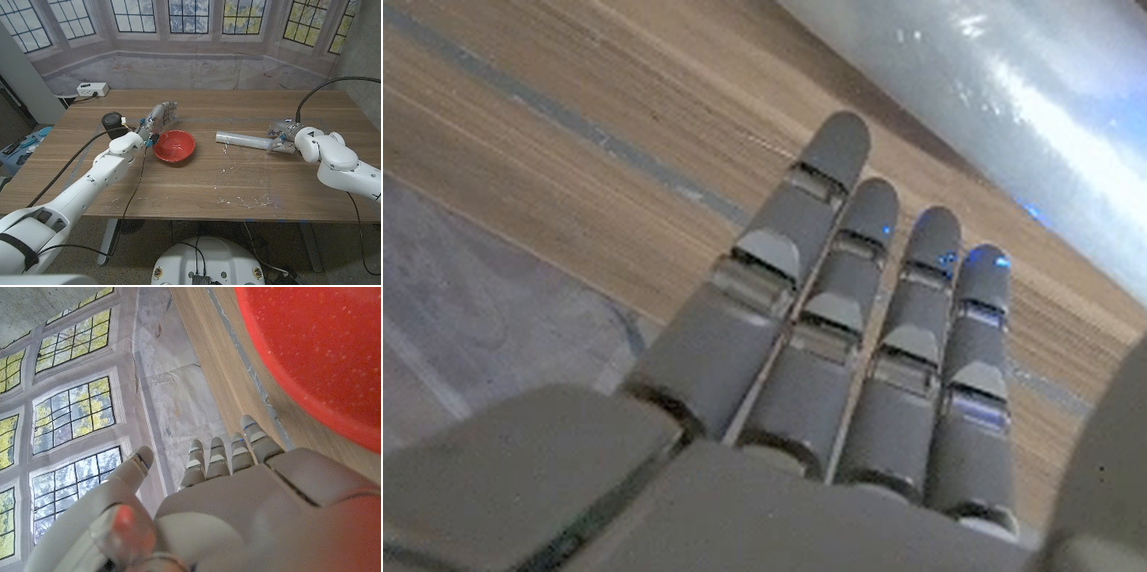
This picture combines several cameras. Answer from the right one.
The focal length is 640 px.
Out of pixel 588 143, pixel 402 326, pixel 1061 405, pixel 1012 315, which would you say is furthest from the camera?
pixel 402 326

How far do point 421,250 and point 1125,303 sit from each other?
528 millimetres

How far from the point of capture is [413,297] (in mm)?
565

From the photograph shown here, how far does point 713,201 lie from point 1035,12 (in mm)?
223

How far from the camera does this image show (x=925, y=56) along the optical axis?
0.409 ft

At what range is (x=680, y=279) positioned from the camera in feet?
1.468

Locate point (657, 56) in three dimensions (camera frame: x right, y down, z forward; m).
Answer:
(-0.035, -0.076, 0.257)

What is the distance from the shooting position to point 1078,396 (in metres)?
0.290

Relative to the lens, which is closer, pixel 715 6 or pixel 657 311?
pixel 715 6

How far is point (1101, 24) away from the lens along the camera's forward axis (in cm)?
11.8

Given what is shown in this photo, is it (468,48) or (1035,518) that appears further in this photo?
(1035,518)

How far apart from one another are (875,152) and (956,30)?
0.110 m

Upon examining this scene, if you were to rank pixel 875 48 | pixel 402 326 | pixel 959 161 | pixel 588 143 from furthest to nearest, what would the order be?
1. pixel 402 326
2. pixel 588 143
3. pixel 959 161
4. pixel 875 48

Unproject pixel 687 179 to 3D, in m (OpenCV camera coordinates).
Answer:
(-0.033, -0.045, 0.324)

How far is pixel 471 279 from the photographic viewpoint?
57.0 cm

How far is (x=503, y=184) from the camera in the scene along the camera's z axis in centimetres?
46.5

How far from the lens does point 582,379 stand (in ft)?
1.785

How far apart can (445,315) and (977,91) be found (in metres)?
0.520

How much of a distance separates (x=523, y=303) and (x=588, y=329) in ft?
0.165

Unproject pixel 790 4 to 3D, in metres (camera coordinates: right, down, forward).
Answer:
(0.007, -0.051, 0.133)

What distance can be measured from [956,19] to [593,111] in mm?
225

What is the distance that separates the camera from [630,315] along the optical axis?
56.2 cm
